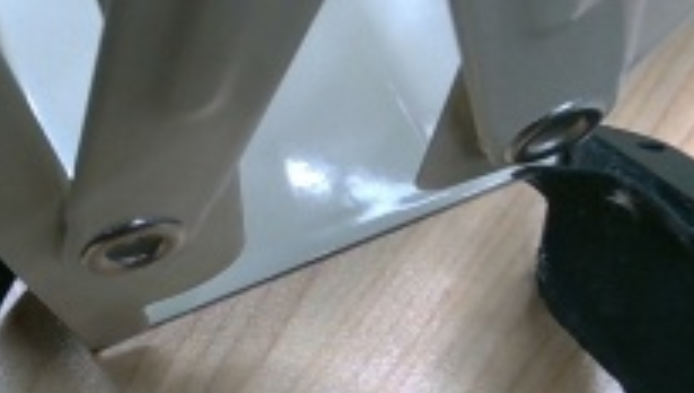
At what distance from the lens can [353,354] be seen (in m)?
0.10

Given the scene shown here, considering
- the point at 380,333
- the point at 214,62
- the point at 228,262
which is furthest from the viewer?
the point at 380,333

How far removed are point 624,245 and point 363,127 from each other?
0.04 metres

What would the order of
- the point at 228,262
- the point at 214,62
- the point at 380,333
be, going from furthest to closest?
the point at 380,333, the point at 228,262, the point at 214,62

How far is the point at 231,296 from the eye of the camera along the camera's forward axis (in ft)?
0.33

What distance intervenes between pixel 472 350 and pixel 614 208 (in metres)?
0.03

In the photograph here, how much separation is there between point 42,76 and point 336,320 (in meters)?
0.06

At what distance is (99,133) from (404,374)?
61 mm

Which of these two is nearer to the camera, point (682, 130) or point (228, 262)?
point (228, 262)

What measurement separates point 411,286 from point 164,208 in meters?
0.05

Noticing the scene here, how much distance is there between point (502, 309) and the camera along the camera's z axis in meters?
0.10

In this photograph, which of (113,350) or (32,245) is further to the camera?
(113,350)

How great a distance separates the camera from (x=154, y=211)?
0.06 meters

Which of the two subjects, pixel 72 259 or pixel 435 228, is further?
pixel 435 228

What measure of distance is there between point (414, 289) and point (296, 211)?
0.065ft

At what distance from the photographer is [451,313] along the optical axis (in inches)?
4.10

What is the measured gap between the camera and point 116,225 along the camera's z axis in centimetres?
6.3

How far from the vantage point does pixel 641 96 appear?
4.84 inches

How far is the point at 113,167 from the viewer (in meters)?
0.06

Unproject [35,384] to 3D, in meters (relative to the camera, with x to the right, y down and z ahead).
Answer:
(-0.042, 0.025, 0.094)

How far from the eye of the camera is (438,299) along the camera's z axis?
0.10 meters

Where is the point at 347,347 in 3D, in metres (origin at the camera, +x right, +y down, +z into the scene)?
(0.000, 0.020, 0.101)

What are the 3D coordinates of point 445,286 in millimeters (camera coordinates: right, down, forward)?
(13, 12, 106)
